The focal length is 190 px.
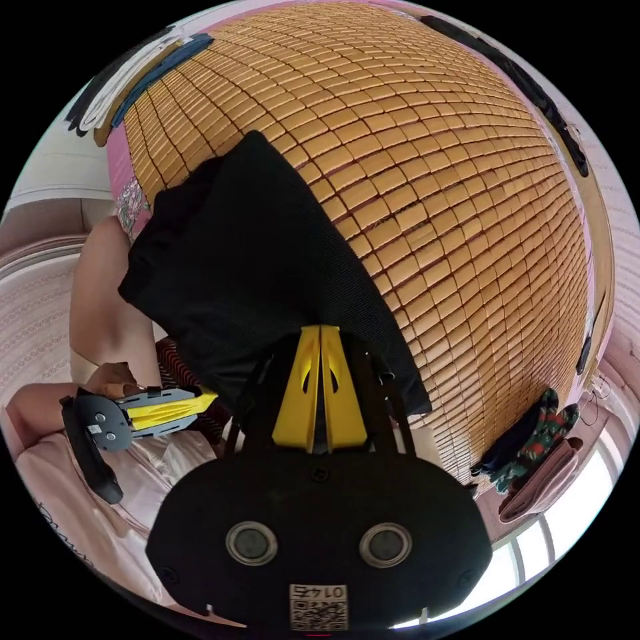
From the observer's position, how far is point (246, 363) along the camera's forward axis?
219 mm

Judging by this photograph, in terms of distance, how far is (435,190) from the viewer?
0.157 meters

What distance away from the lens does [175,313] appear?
193mm

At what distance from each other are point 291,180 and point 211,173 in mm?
93

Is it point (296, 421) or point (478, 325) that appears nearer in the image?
point (296, 421)

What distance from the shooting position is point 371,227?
0.176 meters

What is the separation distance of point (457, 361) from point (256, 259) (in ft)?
0.953

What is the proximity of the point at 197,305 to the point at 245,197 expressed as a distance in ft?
0.421

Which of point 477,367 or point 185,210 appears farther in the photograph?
point 477,367

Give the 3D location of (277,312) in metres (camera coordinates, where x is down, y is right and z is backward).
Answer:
(-0.015, -0.045, -0.183)

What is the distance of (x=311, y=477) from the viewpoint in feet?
0.141

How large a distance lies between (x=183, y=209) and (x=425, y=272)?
27.8 cm

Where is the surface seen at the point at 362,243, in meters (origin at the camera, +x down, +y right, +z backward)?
(-0.086, 0.041, -0.180)

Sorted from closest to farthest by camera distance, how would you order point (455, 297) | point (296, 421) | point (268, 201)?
1. point (296, 421)
2. point (268, 201)
3. point (455, 297)

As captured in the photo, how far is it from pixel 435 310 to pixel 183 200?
0.316 meters

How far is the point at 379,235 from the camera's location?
0.177 metres

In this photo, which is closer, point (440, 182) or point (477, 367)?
point (440, 182)

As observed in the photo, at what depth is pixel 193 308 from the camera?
189 millimetres

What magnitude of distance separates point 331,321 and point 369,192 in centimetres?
14.2

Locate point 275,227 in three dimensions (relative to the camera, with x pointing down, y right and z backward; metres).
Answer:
(-0.089, -0.042, -0.149)

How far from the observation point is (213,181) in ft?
0.439

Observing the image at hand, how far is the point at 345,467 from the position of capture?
0.147ft

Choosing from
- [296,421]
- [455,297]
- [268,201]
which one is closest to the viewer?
[296,421]
